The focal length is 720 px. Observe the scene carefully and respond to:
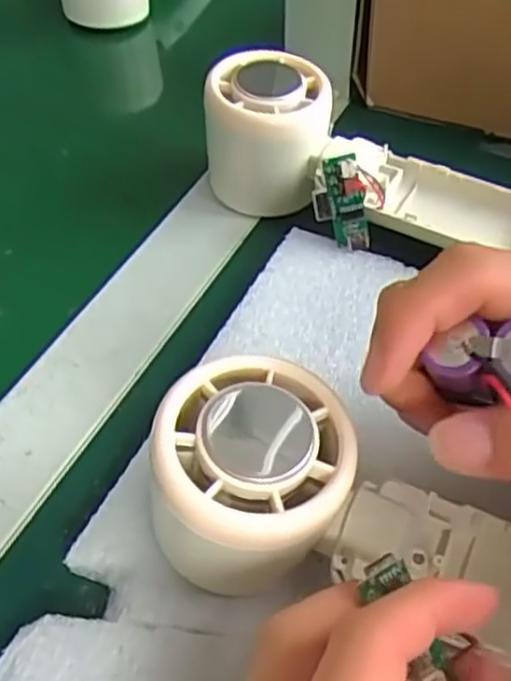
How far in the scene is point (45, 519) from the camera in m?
0.25

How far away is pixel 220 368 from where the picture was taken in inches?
8.09

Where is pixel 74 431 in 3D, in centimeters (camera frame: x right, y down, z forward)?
(-6.8, 3.5, 27.5)

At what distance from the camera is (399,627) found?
155mm

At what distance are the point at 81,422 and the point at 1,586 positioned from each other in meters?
0.07

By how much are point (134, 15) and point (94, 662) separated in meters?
0.41

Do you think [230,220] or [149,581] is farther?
[230,220]

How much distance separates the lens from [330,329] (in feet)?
0.95

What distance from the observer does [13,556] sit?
0.24 metres

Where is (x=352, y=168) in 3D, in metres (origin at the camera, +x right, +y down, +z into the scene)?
(0.040, -0.070, 0.302)

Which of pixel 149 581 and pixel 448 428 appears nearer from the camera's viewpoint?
pixel 448 428

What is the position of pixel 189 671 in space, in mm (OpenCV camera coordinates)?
(-19, 96, 205)

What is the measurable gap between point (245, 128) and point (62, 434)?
0.15m

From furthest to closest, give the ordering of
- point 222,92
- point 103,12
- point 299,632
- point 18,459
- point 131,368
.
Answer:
point 103,12, point 222,92, point 131,368, point 18,459, point 299,632

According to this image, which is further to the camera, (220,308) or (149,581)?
(220,308)

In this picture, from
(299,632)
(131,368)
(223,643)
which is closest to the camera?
(299,632)

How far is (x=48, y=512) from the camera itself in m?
0.25

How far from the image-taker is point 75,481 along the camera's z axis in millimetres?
258

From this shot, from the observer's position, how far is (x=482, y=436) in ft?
0.59

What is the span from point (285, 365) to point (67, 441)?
105mm

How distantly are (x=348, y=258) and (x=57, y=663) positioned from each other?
7.69 inches

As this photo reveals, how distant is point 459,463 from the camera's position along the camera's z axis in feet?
0.60

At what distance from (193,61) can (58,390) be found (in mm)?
353
